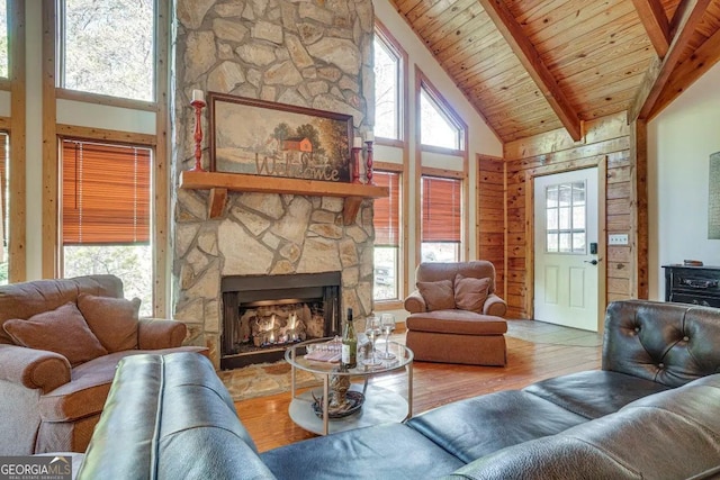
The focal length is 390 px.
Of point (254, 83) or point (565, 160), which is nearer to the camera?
point (254, 83)

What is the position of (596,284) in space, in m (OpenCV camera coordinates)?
(2.89, 0.55, 4.79)

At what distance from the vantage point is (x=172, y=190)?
3311 mm

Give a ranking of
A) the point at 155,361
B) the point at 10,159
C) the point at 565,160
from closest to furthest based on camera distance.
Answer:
the point at 155,361, the point at 10,159, the point at 565,160

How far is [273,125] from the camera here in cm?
346

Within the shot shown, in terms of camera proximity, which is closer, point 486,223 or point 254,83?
point 254,83

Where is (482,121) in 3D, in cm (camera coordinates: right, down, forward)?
(180, -174, 580)

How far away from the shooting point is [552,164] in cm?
530

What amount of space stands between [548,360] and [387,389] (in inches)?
71.8

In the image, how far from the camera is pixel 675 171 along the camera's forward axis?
414 centimetres

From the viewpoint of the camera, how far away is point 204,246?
3.23 metres

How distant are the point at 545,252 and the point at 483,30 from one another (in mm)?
2962

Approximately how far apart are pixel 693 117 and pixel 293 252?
168 inches

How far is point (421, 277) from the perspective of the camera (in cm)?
423

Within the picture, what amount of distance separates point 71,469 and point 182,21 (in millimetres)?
3214

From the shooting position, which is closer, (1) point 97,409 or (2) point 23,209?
(1) point 97,409

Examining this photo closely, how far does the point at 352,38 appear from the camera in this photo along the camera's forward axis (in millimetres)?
3949

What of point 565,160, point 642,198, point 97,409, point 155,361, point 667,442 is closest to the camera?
point 667,442

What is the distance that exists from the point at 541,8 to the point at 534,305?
368 cm

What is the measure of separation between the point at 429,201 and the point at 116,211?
3.64 metres

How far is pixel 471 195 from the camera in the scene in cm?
567

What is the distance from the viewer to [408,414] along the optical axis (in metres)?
2.36

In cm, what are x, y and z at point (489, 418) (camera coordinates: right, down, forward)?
(50, 68, 150)
